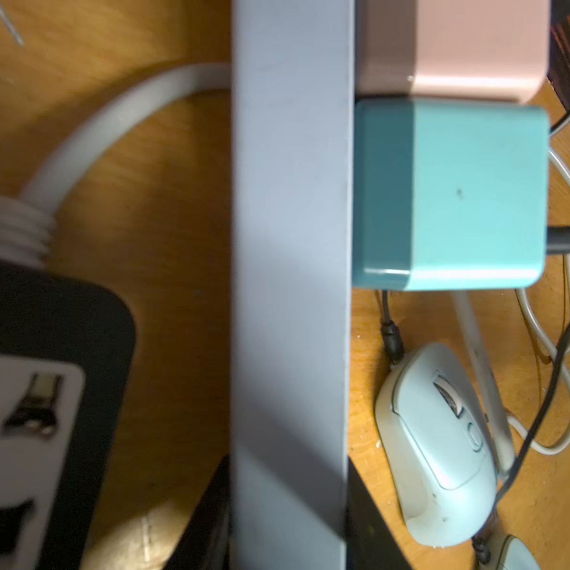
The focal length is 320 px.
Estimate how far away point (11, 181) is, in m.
0.074
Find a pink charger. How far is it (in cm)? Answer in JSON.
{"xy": [434, 48], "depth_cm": 6.6}
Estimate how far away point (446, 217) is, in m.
0.070
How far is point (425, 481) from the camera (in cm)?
15.2
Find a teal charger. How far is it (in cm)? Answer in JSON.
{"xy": [450, 161], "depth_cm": 6.9}
